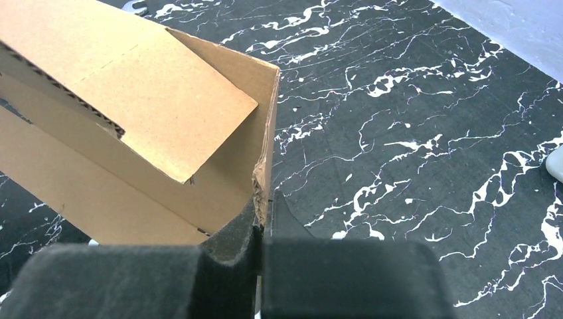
1. How far back from the lens is the surface at (482,220)? Report lengths in centimeters.
approximately 25.9cm
2. Report the point-to-point distance between the surface at (29,30) and the surface at (319,14). Report lengths in centimeters.
approximately 37.8cm
3. Is the surface at (444,196) nearer than 10cm to the camera or not? Return a boolean.
false
4. Can you measure the surface at (451,155) to the surface at (444,196)? Report lengths in centimeters.
approximately 5.0cm
5. In this picture, how far from the camera is the surface at (511,135)? Report lengths in centimeters.
approximately 30.4cm
6. Under 12cm from the camera, the surface at (40,246)? Return a boolean.
false
